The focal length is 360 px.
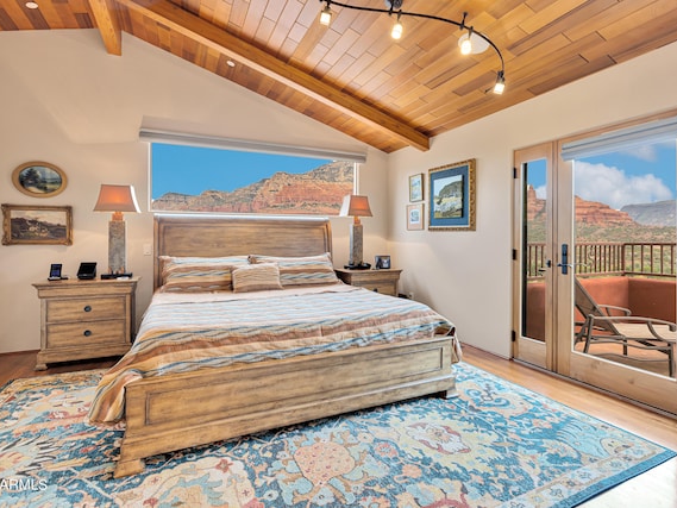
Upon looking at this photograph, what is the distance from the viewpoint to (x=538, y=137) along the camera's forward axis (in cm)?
330

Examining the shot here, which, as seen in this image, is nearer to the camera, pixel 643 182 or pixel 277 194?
pixel 643 182

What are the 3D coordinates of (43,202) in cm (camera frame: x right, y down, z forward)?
(-313, -54, 383)

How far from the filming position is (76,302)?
3.42 metres

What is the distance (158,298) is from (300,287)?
4.53 feet

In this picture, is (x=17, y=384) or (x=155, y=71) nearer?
(x=17, y=384)

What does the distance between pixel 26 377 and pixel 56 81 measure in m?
3.02

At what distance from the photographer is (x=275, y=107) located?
476cm

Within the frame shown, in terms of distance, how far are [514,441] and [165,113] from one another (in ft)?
15.3

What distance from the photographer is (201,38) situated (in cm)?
352

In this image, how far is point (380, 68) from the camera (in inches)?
139

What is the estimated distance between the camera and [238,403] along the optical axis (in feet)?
7.07

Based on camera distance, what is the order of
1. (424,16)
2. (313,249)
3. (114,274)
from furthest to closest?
(313,249) → (114,274) → (424,16)

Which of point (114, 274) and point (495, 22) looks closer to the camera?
point (495, 22)

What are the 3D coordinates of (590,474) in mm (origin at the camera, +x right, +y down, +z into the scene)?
(1322, 1152, 1852)

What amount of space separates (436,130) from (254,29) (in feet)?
7.68

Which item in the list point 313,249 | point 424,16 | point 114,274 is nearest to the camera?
point 424,16

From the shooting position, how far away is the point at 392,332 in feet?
8.61

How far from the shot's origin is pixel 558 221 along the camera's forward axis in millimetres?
3191

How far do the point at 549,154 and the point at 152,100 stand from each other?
14.1ft

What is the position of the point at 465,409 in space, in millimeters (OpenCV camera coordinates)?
(929, 1135, 2589)

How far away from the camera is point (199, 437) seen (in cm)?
205

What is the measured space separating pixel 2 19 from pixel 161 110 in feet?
4.92
